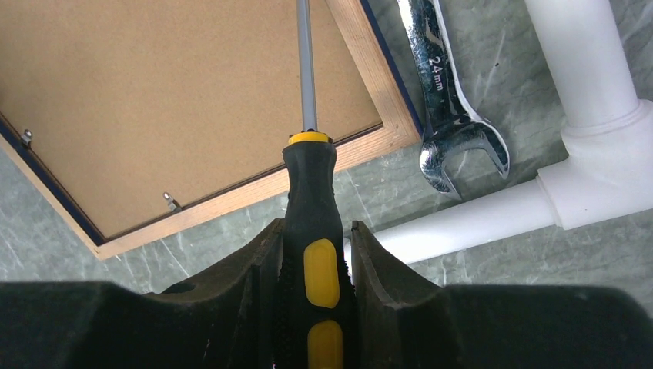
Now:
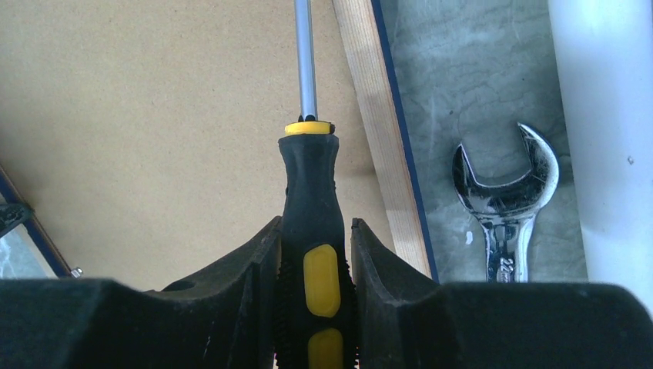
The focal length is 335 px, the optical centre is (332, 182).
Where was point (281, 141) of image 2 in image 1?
moved
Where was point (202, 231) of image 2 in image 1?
[107, 18]
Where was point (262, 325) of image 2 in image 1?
on the gripper
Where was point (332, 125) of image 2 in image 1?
moved
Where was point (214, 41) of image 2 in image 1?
out of view
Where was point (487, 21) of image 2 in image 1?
out of view
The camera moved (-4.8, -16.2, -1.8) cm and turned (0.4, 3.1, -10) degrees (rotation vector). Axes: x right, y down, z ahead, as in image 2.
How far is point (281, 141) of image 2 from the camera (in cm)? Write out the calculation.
In image 1: it moved, so can't triangulate
Depth ≈ 12.4 cm
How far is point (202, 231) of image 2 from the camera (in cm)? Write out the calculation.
In image 1: (107, 18)
Lens distortion: small
Without the rotation = (107, 18) rotated by (-0.4, -3.1, 10) degrees = (114, -24)
Shift in y = -24 - 231 = -255 px
Pixels from centre = -24 - 182 = -206 px
Depth = (focal length · move down - pixels from centre · move ahead) / shift = (335 · (-16.2) - (-206) · (-1.8)) / (-255) = (-5427 - 370.8) / (-255) = -5797.8 / (-255) = 22.7 cm
